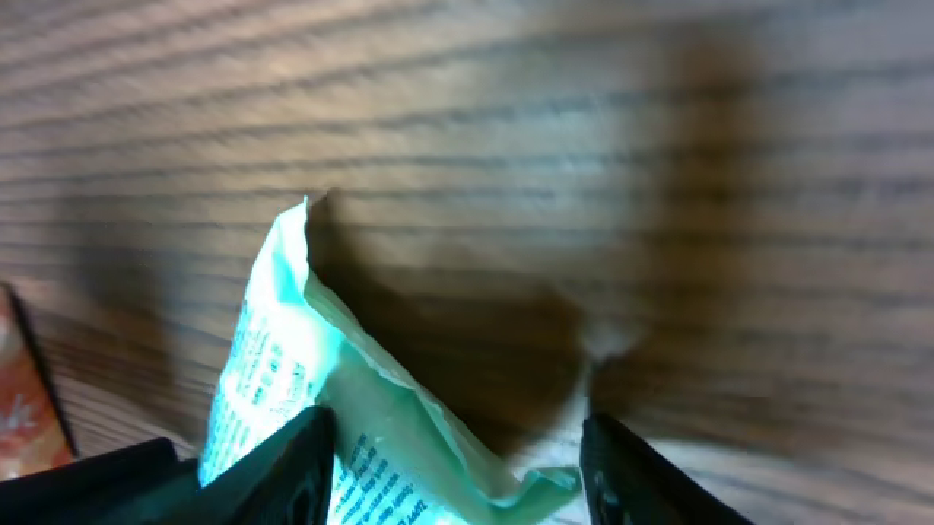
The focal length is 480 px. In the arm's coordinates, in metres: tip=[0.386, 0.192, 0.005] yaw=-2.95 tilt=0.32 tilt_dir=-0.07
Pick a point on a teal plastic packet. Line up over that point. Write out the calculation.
Teal plastic packet: pixel (419, 474)
Where the gripper would land: (461, 434)
Gap right in the image ≈ -0.005 m
Gap up in the image ≈ -0.001 m
Image right, in the arm's axes = (cos(yaw), sin(yaw)) = (cos(-2.95), sin(-2.95)) = (-0.982, -0.190)
Image up, in the arm's axes = (-sin(yaw), cos(yaw)) = (0.190, -0.982)
Move = gap right × image right + gap up × image up = -0.005 × (-0.982, -0.190) + (-0.001) × (0.190, -0.982) = (0.005, 0.002) m
Target = tip + move = (0.386, 0.192) + (0.005, 0.002) = (0.391, 0.194) m
Distance to move = √(0.005² + 0.002²) = 0.005 m
Already lined up (within 0.02 m)? 0.005 < 0.02, so yes
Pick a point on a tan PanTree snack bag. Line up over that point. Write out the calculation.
Tan PanTree snack bag: pixel (34, 446)
Where the gripper would land: (461, 434)
Gap right in the image ≈ -0.159 m
Gap up in the image ≈ -0.052 m
Image right, in the arm's axes = (cos(yaw), sin(yaw)) = (cos(-2.95), sin(-2.95)) = (-0.982, -0.190)
Image up, in the arm's axes = (-sin(yaw), cos(yaw)) = (0.190, -0.982)
Move = gap right × image right + gap up × image up = -0.159 × (-0.982, -0.190) + (-0.052) × (0.190, -0.982) = (0.146, 0.081) m
Target = tip + move = (0.386, 0.192) + (0.146, 0.081) = (0.532, 0.273) m
Distance to move = √(0.146² + 0.081²) = 0.167 m
Already lined up (within 0.02 m)? 0.167 ≥ 0.02, so no
